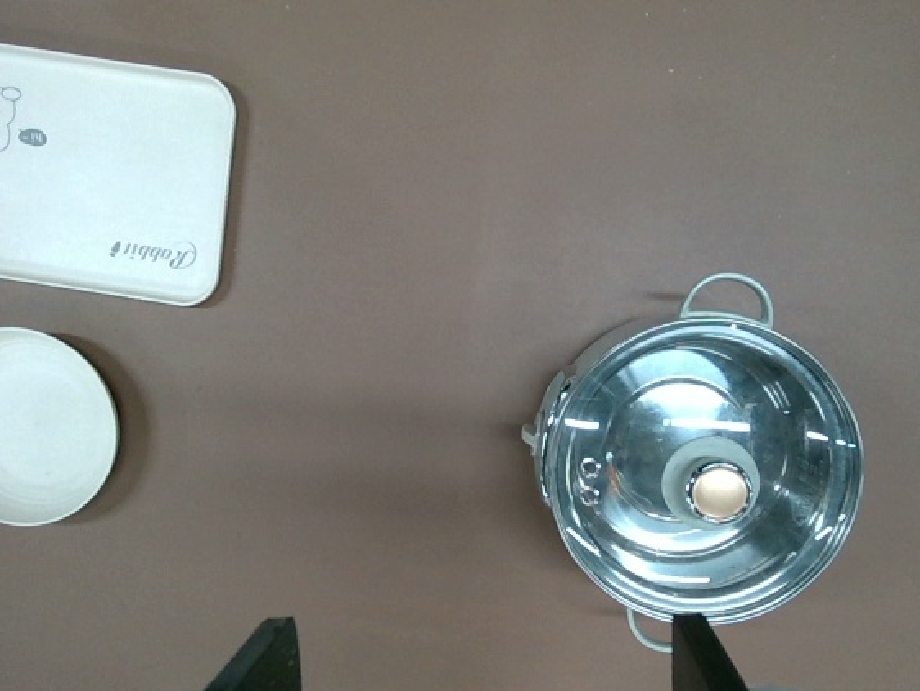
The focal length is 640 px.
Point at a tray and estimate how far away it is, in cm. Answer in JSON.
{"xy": [115, 148], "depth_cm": 60.9}
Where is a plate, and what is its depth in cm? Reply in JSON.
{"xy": [56, 401], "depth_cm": 63.6}
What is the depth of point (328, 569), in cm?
64.5
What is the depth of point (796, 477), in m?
0.545
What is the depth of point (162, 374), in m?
0.633
